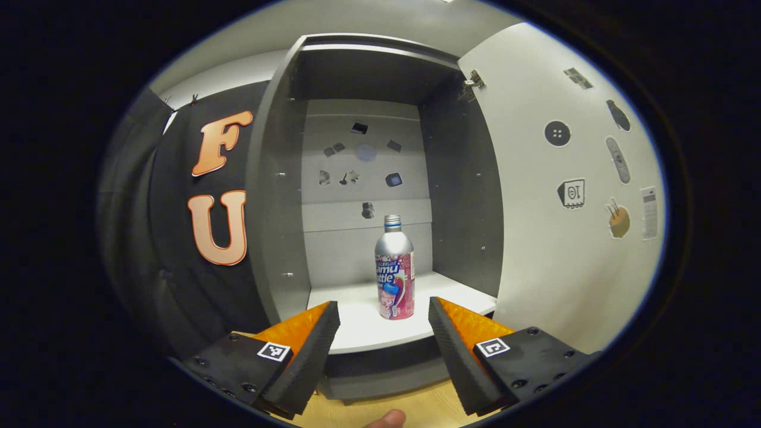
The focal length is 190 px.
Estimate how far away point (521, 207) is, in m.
0.247
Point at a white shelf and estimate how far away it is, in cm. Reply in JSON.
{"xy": [356, 327], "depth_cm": 26.6}
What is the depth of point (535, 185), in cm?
21.3
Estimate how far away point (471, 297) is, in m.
0.336
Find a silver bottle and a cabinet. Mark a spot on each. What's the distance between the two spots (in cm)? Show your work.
Silver bottle: pixel (393, 271), depth: about 27.6 cm
Cabinet: pixel (285, 178), depth: about 28.9 cm
Offset in the image plane: about 24.6 cm
Depth offset = 28.9 - 27.6 = 1.3 cm
Straight-line distance = sqrt(offset in the image plane^2 + depth offset^2) = sqrt(24.6^2 + 1.3^2) = 24.6 cm
